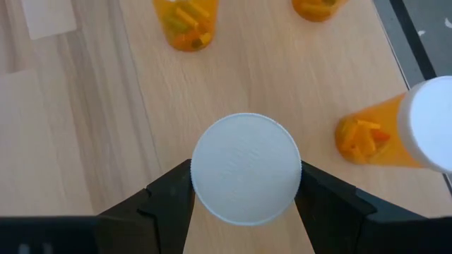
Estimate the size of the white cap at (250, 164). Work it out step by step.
True size: about 4.6 cm
Opposite edges: (207, 208), (285, 130)
Size in the image = sqrt((285 - 207)^2 + (208 - 130)^2) = 110 px
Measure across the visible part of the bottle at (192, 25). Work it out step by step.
True size: about 3.7 cm
Opposite edges: (162, 25), (214, 25)
Size in the image = 214 - 162 = 52 px
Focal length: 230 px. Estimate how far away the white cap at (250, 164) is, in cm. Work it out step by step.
Depth = focal length * true size / size in the image = 230 * 4.6 / 110 = 9.6 cm
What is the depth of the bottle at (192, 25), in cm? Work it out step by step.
Depth = focal length * true size / size in the image = 230 * 3.7 / 52 = 16.4 cm
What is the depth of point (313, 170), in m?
0.091
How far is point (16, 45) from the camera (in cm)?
20.4
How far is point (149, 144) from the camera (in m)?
0.201
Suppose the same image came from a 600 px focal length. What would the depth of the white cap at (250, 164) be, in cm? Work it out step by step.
Depth = focal length * true size / size in the image = 600 * 4.6 / 110 = 25.1 cm
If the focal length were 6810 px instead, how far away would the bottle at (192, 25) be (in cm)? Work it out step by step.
Depth = focal length * true size / size in the image = 6810 * 3.7 / 52 = 484.6 cm
